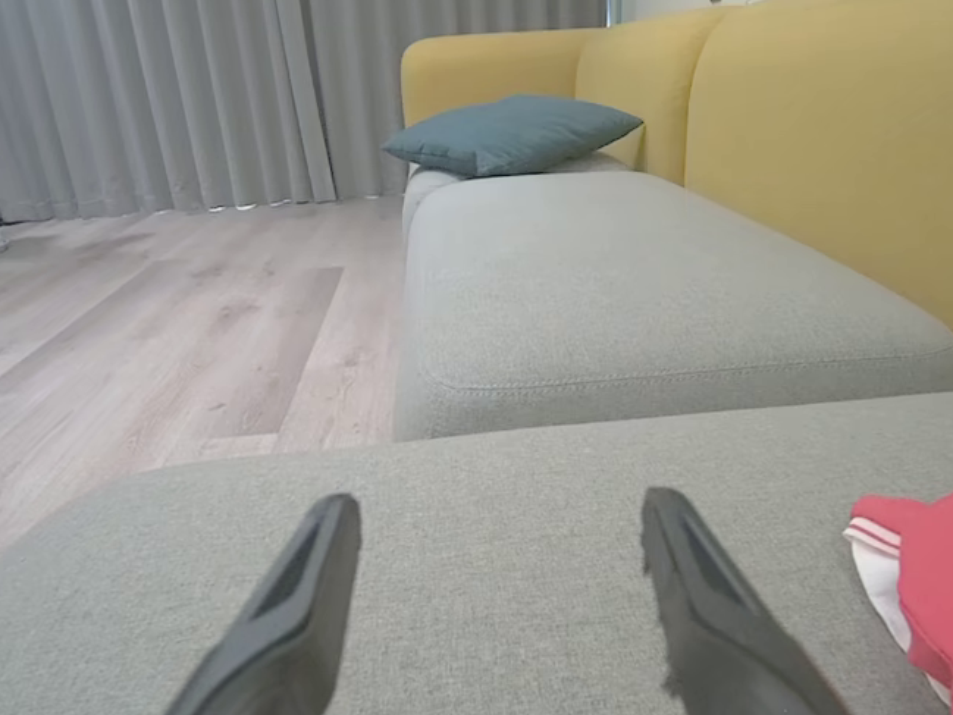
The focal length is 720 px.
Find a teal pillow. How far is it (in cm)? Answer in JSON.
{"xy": [513, 135], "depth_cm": 163.1}
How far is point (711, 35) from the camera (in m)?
1.443
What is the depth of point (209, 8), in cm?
314.8
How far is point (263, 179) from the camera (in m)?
3.512
